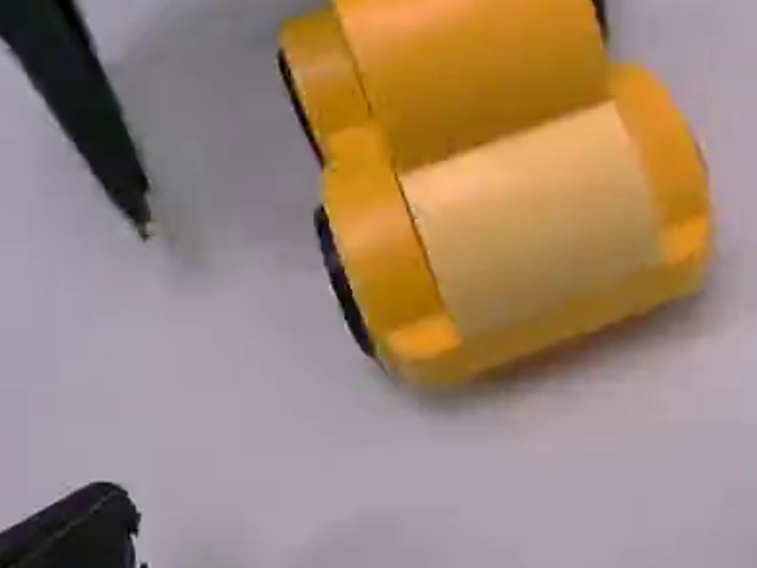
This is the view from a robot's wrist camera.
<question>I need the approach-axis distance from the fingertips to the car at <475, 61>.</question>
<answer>Looks like 3.3cm.</answer>
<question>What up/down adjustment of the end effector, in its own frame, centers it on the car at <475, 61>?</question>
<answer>Go 5.0cm up.</answer>
